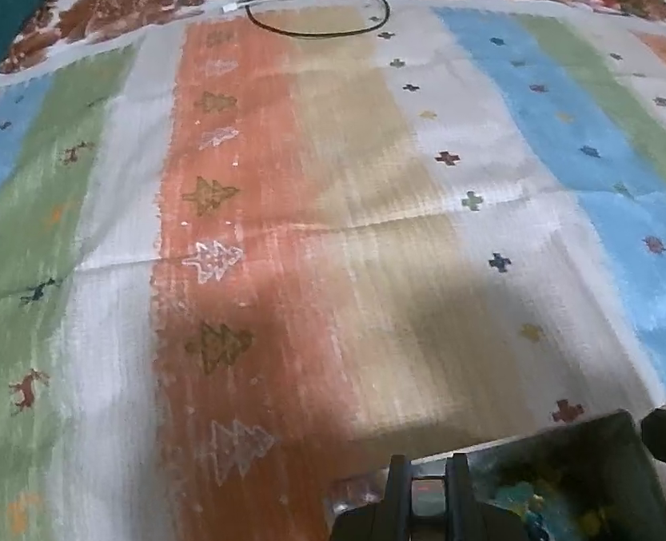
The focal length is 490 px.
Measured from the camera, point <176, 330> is 28.8 cm away.
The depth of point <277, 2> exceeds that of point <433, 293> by 29.1 cm.
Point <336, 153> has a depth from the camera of 39.2 cm.
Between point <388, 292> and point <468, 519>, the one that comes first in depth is point <468, 519>.
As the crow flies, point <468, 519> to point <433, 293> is 22.7 cm.
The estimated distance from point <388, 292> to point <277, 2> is 49.1 cm.
